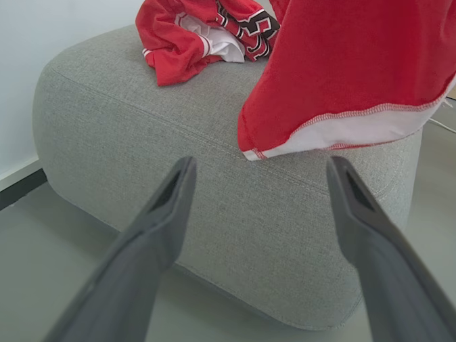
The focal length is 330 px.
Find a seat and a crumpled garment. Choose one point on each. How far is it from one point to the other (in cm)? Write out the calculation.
Seat: pixel (150, 122), depth ≈ 39.6 cm
Crumpled garment: pixel (178, 26), depth ≈ 41.8 cm
Difference in the image plane ≈ 12.9 cm
Depth difference = 41.8 - 39.6 = 2.2 cm
Straight-line distance = √(difference in the image plane² + depth difference²) = √(12.9² + 2.2²) = 13.1 cm
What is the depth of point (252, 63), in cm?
47.2
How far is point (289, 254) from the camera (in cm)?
36.6
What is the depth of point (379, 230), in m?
0.083
